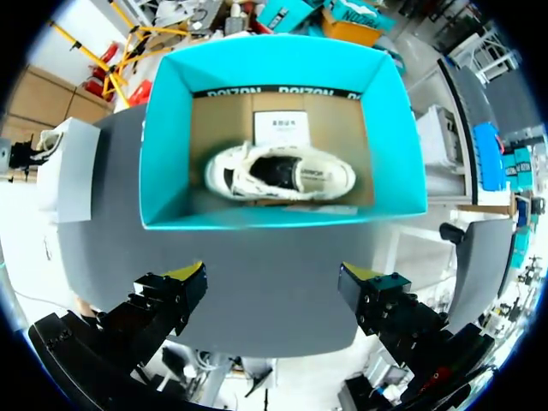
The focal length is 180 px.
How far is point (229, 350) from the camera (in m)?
0.35
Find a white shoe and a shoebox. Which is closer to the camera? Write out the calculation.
White shoe: pixel (244, 173), depth ≈ 26.3 cm
Shoebox: pixel (204, 104), depth ≈ 33.6 cm
Depths: 26.3 < 33.6
Closer: white shoe
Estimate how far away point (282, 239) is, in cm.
34.8
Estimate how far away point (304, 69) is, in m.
0.27
